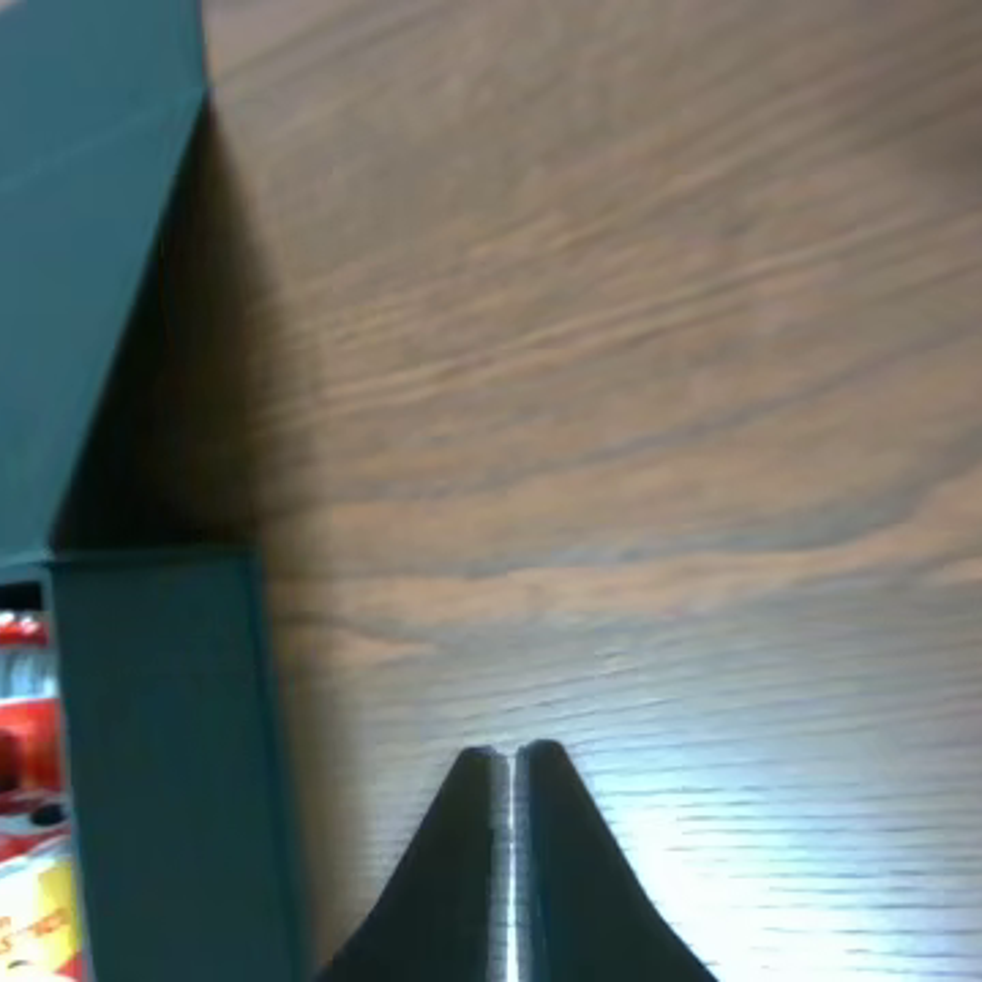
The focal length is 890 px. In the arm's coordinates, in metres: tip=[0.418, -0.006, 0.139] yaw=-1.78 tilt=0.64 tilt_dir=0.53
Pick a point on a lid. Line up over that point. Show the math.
Lid: at (36, 124)
Spot straight below the gripper: (761, 637)
Gap right in the image: about -0.290 m
Gap up in the image: about 0.191 m
Image right, in the arm's axes = (cos(yaw), sin(yaw)) = (cos(-1.78), sin(-1.78)) = (-0.208, -0.978)
Image up, in the arm's axes = (-sin(yaw), cos(yaw)) = (0.978, -0.208)
Move = gap right * image right + gap up * image up = -0.290 * (-0.208, -0.978) + 0.191 * (0.978, -0.208) = (0.247, 0.244) m
New position = tip + move = (0.418, -0.006) + (0.247, 0.244) = (0.665, 0.238) m
Length of the move = sqrt(0.247^2 + 0.244^2) = 0.347 m
Lined up before the move (within 0.02 m)? 0.347 >= 0.02, so no
